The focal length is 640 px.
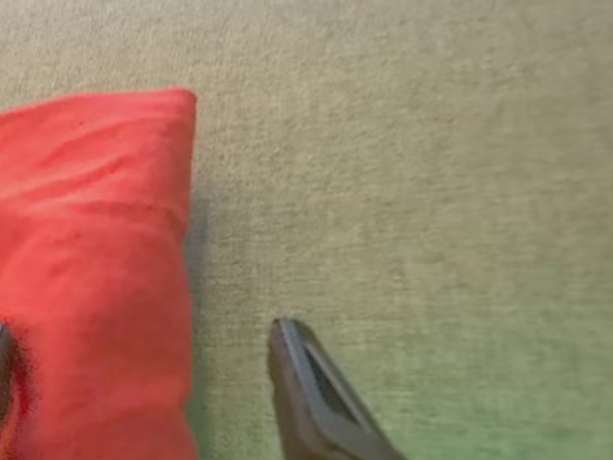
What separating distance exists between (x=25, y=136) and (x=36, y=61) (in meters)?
0.077

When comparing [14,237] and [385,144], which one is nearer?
[14,237]

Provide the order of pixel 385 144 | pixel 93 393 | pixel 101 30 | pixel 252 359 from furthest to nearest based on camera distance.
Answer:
1. pixel 101 30
2. pixel 385 144
3. pixel 252 359
4. pixel 93 393

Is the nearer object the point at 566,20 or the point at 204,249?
the point at 204,249

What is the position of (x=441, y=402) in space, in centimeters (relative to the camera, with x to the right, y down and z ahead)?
(2.3, 3.0, 12.0)

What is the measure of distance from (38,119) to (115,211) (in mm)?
40

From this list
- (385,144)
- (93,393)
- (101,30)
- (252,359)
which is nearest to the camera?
(93,393)

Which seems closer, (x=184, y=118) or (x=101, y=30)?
(x=184, y=118)

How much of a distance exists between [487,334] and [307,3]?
110 millimetres

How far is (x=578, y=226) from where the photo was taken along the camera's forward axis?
0.137m

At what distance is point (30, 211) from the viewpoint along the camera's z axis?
0.382 ft

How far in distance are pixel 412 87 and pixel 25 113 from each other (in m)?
0.090

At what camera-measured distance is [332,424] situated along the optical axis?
3.45 inches

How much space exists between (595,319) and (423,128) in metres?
0.053

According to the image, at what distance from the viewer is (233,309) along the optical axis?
0.135 meters

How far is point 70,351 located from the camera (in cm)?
10.0

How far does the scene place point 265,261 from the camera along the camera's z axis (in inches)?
5.53

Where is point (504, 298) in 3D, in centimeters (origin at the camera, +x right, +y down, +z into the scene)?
(3.5, 1.3, 13.0)

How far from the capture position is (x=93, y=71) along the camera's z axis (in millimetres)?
190

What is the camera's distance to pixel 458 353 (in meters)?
0.125

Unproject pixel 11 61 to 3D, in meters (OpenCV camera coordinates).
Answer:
(-0.098, -0.058, 0.205)

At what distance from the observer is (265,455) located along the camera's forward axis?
11.8 centimetres

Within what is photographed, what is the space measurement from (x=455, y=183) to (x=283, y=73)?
5.6 cm
